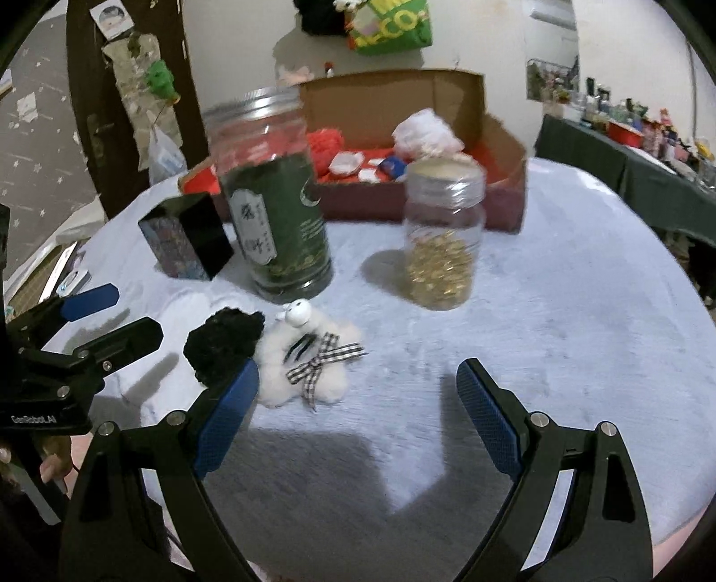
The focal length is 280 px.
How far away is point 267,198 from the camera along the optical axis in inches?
5.20

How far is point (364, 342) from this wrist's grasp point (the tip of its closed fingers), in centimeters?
1.8

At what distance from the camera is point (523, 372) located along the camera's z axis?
0.378 ft

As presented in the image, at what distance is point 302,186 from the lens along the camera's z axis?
14.0 centimetres

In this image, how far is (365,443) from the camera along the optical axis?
10.4 cm

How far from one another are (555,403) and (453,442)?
5.5 cm

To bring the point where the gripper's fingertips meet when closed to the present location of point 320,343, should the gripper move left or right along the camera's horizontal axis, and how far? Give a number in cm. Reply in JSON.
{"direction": "left", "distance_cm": 1.8}

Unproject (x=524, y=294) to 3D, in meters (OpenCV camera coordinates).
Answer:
(0.108, 0.006, 0.154)

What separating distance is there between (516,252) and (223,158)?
20.7 centimetres

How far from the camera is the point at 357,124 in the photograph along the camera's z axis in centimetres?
40.9

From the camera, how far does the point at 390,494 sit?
85 millimetres

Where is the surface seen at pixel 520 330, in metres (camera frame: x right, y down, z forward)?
(0.093, 0.025, 0.135)

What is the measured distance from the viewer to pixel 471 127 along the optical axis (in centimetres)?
35.7

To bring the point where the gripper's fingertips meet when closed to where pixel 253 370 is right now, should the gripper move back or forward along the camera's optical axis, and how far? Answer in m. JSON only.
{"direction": "back", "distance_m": 0.019}

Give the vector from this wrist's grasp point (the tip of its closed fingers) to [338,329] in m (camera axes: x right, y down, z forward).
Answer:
(-0.010, -0.014, 0.012)

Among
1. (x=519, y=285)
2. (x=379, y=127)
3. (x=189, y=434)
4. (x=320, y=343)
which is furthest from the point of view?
(x=379, y=127)

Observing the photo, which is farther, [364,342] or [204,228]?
[204,228]

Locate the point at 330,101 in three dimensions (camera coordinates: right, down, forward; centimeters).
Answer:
(-4.3, -31.0, 39.1)

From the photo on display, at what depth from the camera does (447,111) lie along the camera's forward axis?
0.353 m

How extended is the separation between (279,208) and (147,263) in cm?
22.9

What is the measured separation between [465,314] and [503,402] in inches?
3.15

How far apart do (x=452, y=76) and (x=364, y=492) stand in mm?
479

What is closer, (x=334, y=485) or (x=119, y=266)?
(x=334, y=485)

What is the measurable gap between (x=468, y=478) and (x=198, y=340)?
5.53 inches

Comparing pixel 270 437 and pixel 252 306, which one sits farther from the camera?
pixel 252 306

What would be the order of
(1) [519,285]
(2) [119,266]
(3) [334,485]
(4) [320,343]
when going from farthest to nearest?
(2) [119,266] → (1) [519,285] → (4) [320,343] → (3) [334,485]

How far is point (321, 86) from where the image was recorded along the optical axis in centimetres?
37.4
